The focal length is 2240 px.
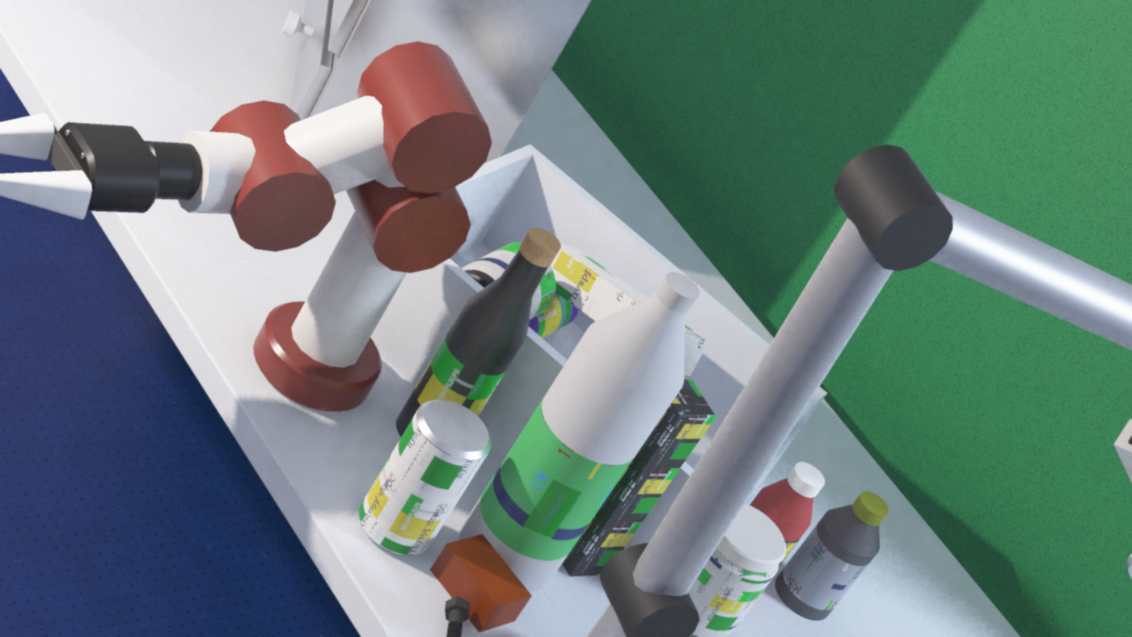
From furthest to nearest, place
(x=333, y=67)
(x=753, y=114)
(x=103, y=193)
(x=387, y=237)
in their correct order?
(x=753, y=114) > (x=333, y=67) > (x=387, y=237) > (x=103, y=193)

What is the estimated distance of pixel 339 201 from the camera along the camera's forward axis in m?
2.186

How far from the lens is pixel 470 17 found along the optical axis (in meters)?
2.113

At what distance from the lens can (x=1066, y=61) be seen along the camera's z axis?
2.199 meters

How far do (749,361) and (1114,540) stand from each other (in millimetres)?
406

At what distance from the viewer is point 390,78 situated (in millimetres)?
1781

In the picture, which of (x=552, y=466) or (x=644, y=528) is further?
(x=644, y=528)

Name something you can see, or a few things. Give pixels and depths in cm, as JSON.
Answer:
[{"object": "block", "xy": [481, 582], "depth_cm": 180.5}, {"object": "bottle", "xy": [585, 433], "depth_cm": 177.2}]

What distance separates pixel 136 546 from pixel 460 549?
119.9cm

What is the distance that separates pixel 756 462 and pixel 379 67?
451 mm

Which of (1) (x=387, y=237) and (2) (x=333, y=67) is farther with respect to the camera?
(2) (x=333, y=67)

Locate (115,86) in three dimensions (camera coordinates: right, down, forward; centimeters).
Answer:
(-43.2, -22.2, 215.2)

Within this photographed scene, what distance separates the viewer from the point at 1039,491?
224.7cm

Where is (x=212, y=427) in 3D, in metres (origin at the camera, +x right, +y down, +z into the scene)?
(-0.500, 0.154, 3.170)

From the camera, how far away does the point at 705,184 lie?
2550mm

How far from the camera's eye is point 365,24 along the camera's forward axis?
2.115 meters

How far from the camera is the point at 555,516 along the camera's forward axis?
5.967ft

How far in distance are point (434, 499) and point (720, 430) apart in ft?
0.902
